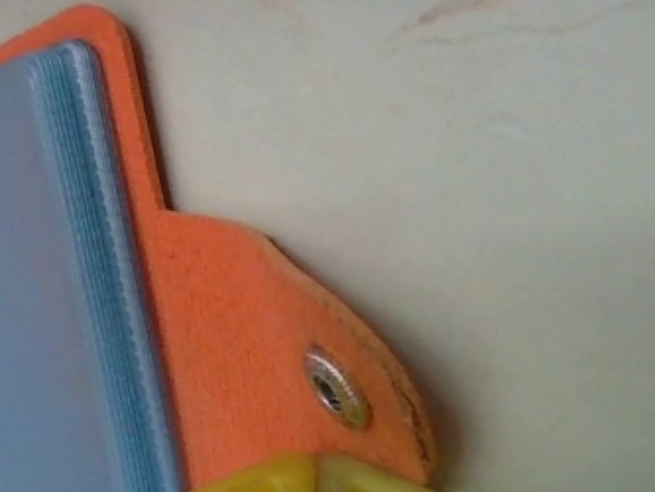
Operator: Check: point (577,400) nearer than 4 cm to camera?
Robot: no
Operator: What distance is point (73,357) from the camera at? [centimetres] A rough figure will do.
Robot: I'd estimate 11 cm.
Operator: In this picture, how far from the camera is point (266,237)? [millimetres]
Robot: It's roughly 96 mm from the lens.
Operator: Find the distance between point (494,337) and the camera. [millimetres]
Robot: The camera is 78 mm from point (494,337).
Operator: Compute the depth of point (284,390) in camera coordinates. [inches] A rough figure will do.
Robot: Maybe 4 in.
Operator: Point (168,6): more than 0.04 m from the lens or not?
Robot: yes
